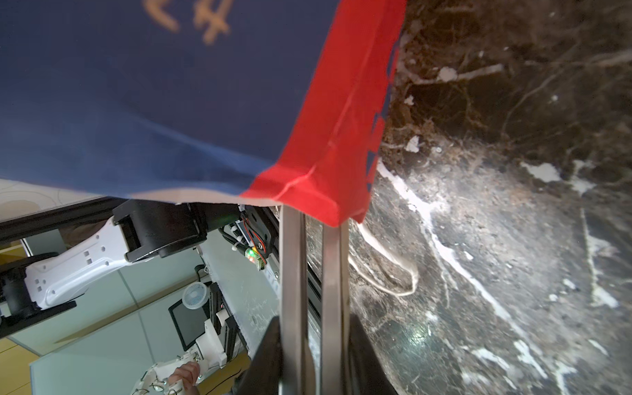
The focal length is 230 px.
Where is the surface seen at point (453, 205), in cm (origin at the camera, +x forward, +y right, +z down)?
(13.9, 8.3, 0.4)

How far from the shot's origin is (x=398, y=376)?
0.220 meters

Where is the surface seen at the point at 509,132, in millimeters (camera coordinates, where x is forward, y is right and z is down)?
(111, 93, -29)

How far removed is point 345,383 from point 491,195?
0.375 ft

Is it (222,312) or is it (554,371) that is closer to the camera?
(554,371)

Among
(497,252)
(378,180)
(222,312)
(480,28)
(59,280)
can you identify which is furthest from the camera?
(222,312)

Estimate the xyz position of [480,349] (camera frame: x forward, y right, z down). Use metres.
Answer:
(0.152, 0.108, 0.094)

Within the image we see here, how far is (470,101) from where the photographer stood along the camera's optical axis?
0.119 metres

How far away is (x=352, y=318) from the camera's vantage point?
0.083 m

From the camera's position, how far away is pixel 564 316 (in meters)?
0.115

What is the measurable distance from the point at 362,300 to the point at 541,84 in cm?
19.8

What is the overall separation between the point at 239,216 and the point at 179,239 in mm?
96

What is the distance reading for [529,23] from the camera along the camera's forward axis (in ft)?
0.315

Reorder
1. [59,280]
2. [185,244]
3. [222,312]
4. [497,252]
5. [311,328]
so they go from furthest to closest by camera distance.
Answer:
1. [222,312]
2. [59,280]
3. [185,244]
4. [497,252]
5. [311,328]

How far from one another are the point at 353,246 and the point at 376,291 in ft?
0.139

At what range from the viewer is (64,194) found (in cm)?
50.5

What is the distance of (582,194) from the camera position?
99 mm

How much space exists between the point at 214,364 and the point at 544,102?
42.52 inches

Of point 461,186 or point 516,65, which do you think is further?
point 461,186

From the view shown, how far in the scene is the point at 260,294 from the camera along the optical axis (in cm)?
44.7

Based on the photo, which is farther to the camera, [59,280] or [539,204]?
[59,280]

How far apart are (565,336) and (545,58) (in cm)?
12.5

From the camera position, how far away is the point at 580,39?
0.087m
